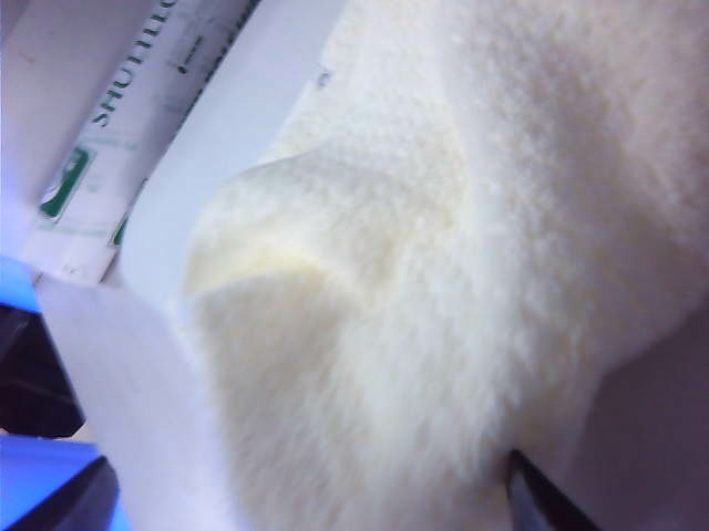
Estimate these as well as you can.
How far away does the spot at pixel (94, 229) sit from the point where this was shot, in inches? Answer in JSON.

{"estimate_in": 16}

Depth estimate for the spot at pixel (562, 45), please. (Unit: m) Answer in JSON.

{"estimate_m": 0.13}

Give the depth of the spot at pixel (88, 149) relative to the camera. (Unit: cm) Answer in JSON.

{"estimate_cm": 40}

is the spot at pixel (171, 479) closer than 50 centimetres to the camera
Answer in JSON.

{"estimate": true}

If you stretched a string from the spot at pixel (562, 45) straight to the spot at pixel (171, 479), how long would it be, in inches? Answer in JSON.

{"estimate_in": 12}

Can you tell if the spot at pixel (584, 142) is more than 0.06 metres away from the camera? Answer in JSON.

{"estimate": true}

